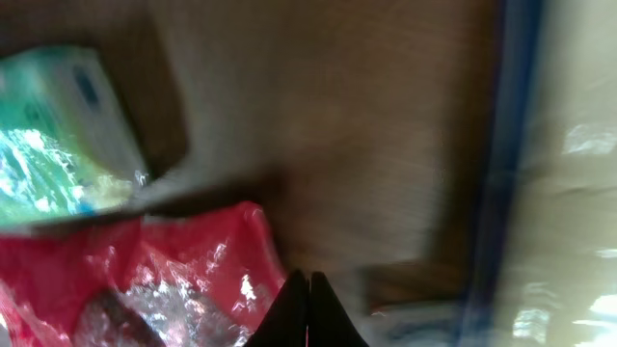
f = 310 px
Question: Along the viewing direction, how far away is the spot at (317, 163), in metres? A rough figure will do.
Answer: Roughly 0.11 metres from the viewpoint.

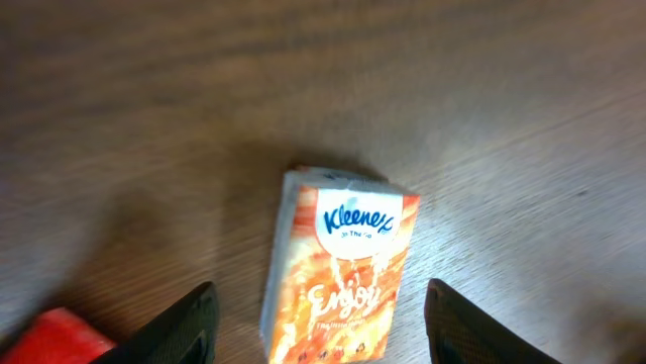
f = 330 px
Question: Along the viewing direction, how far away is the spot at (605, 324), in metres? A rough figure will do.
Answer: Roughly 0.23 metres from the viewpoint.

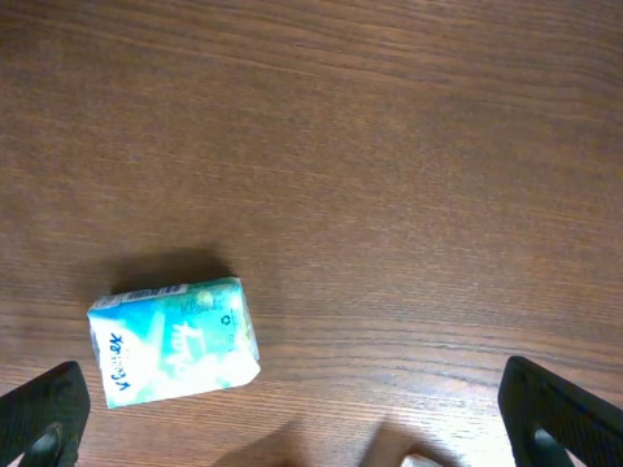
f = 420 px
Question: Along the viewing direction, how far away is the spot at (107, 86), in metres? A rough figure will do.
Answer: Roughly 0.21 metres from the viewpoint.

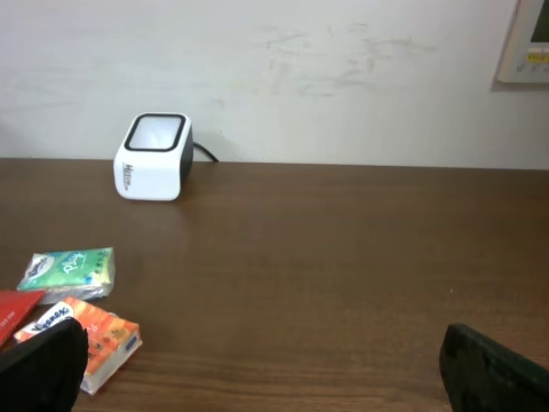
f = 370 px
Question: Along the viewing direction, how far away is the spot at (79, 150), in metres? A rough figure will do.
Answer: Roughly 0.63 metres from the viewpoint.

